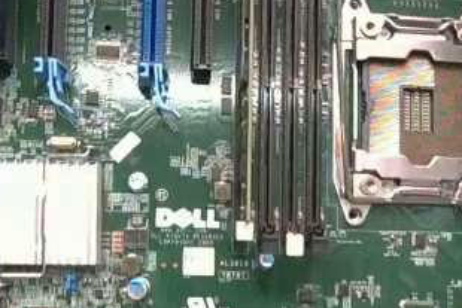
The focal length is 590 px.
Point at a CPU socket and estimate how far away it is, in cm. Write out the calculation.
Location: (415, 78)
Edge pixels: (417, 18), (417, 203)
Span in the image = 203 - 18 = 185 px
Real span ≈ 8.3 cm
Depth = focal length × real span / span in the image = 590 × 8.3 / 185 = 26.5 cm
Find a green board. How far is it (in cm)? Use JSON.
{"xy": [431, 283], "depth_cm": 25.9}
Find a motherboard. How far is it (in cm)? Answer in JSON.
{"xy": [292, 115], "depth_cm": 25.2}
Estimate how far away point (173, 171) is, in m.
0.25
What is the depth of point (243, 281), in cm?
24.9
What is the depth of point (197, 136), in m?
0.25
